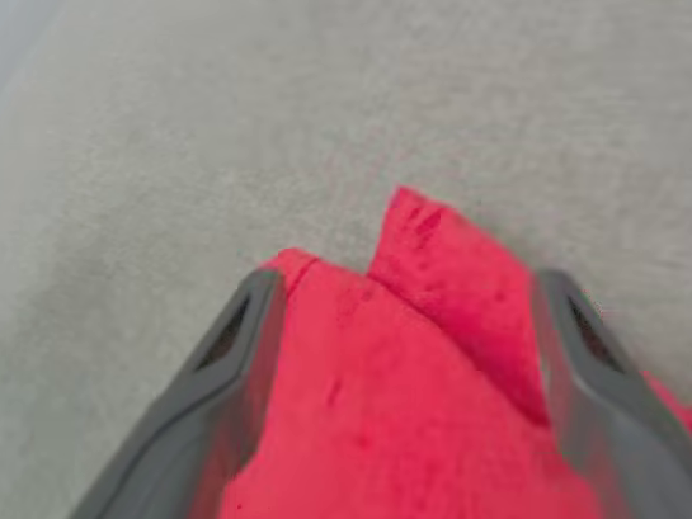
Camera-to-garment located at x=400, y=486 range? ~0.165 m
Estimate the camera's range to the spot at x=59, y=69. ~0.496 m
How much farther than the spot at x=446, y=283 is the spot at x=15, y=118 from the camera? ~0.308 m
